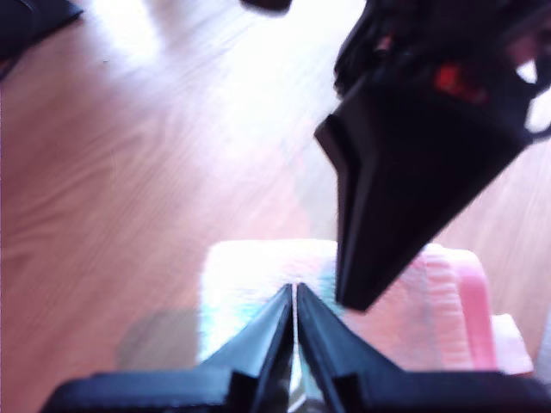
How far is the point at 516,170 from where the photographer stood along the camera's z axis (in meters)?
0.274

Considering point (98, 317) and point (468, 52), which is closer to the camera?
point (468, 52)

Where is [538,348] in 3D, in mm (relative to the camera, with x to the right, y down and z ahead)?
(136, 72, 207)

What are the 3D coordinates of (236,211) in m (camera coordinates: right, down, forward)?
(-0.029, 0.000, 0.252)

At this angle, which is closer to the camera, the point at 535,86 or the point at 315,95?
the point at 535,86

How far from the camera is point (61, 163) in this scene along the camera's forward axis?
274 millimetres

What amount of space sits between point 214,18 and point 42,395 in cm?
33.7

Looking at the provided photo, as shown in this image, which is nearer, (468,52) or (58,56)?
(468,52)

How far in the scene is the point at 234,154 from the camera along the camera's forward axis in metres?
0.280

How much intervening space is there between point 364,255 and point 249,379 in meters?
0.085

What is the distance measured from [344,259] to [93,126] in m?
0.235

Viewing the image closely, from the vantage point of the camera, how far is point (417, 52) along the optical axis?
12.1 centimetres

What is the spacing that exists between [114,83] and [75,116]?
4.5 cm

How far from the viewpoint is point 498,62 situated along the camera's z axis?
115 mm

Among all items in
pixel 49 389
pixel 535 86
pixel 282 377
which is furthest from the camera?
pixel 49 389

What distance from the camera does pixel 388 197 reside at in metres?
0.136

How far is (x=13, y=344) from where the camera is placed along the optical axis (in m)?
0.203

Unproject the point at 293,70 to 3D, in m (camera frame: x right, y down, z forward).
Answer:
(0.010, -0.121, 0.333)

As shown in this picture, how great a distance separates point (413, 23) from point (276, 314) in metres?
0.100

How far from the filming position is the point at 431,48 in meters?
0.118

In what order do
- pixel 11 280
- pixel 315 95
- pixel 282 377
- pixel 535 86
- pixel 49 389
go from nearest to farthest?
1. pixel 282 377
2. pixel 535 86
3. pixel 49 389
4. pixel 11 280
5. pixel 315 95

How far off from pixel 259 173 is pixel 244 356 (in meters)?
0.194

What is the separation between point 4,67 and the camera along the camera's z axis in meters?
0.334
